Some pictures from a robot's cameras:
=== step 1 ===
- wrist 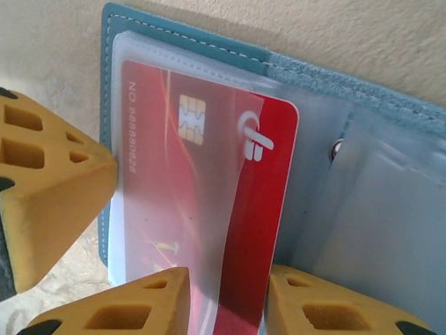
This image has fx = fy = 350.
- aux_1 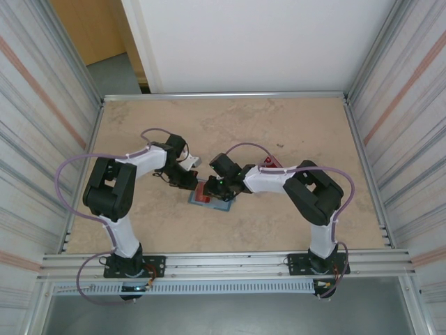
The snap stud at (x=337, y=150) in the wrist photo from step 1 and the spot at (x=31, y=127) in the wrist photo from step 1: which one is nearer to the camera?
That would be the snap stud at (x=337, y=150) in the wrist photo from step 1.

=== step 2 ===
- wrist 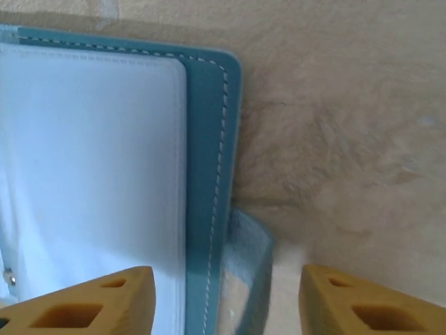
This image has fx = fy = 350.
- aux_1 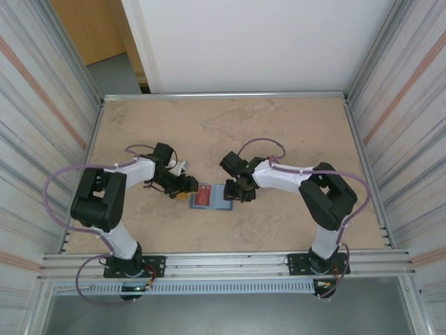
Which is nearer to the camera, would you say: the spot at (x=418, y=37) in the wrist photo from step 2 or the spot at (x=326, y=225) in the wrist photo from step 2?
The closer one is the spot at (x=418, y=37) in the wrist photo from step 2.

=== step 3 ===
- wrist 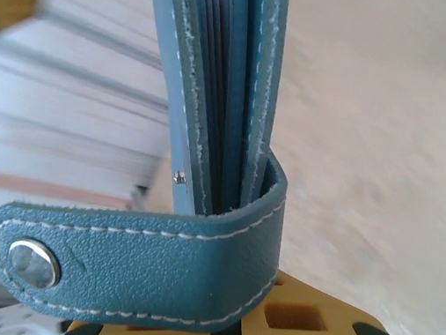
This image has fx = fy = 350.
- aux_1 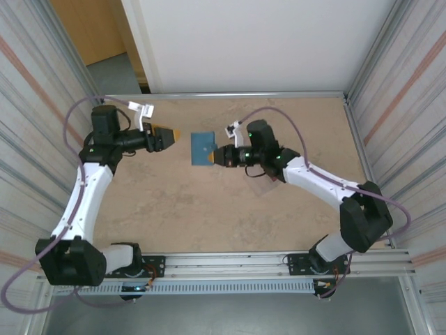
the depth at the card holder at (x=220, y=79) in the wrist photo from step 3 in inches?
2.7 inches, roughly.

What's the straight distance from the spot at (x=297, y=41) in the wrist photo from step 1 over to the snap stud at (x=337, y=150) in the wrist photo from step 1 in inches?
Roughly 1.0 inches.

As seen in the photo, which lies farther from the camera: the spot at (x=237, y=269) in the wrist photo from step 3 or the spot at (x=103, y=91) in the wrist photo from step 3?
The spot at (x=103, y=91) in the wrist photo from step 3, I'd say.

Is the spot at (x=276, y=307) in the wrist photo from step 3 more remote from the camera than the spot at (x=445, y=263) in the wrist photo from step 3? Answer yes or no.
no

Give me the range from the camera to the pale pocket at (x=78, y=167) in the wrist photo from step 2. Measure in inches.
That's 3.8 inches.

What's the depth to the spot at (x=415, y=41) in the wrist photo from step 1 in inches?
About 2.4 inches.

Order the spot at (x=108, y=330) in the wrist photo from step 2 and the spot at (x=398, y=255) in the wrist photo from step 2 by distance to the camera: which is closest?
The nearer one is the spot at (x=108, y=330) in the wrist photo from step 2.

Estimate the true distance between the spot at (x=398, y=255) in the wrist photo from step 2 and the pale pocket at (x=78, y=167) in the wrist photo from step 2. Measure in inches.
Best guess: 3.5 inches.

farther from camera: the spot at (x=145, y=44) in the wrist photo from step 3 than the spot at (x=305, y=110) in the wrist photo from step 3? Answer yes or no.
yes

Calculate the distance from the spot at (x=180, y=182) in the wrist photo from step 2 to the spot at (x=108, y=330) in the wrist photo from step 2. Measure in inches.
~1.5 inches

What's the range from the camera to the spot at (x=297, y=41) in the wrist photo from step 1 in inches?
2.9 inches or so.

